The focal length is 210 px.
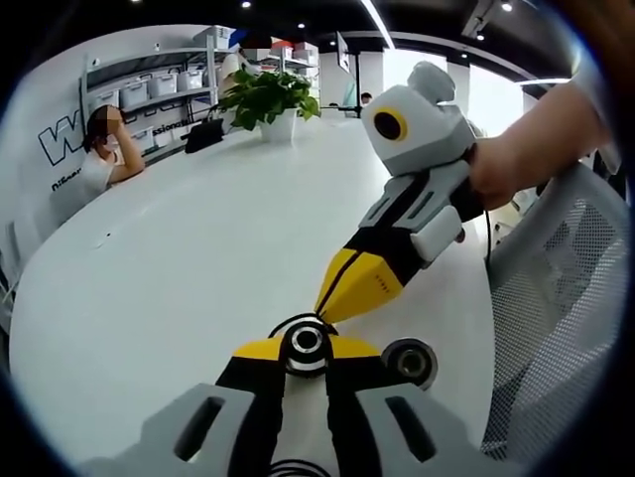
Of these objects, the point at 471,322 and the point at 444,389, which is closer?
the point at 444,389

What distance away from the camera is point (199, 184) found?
414 mm

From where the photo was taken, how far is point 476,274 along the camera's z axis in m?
0.183

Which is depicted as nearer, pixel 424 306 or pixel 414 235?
pixel 414 235

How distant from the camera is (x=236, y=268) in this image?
0.203m

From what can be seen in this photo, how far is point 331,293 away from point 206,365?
0.109 meters

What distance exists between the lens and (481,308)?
14.9cm

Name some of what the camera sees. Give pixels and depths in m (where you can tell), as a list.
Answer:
- small metal wheel [306, 343]: 0.125 m
- thin black rubber ring [293, 323]

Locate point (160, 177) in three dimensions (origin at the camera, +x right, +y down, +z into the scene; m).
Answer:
(-0.505, -0.214, 0.527)

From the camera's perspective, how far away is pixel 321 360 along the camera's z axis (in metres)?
0.116

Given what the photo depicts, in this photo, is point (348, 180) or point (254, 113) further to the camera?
point (254, 113)

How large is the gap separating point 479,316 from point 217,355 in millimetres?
227

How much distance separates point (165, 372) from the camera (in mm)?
110

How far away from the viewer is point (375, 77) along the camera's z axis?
147.66 inches

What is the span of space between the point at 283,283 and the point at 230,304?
0.052 meters

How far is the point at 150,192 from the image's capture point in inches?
16.79

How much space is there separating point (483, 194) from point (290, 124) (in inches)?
27.91

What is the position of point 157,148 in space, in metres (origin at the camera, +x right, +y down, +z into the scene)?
(-1.596, -0.954, 1.525)
